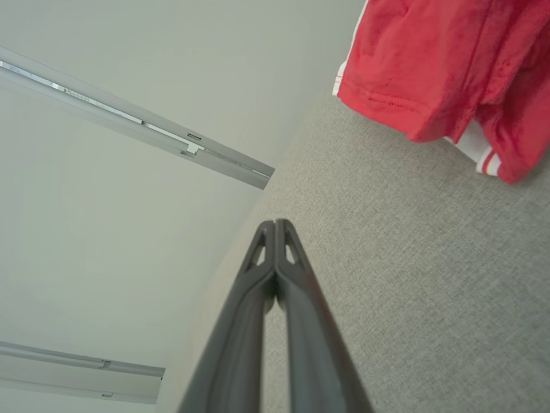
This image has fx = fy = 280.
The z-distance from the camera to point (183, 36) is 52.2 cm.
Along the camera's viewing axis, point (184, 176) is 65.2 cm out.
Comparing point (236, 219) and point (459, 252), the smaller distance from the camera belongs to point (459, 252).
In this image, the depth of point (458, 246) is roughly 15.6 cm.
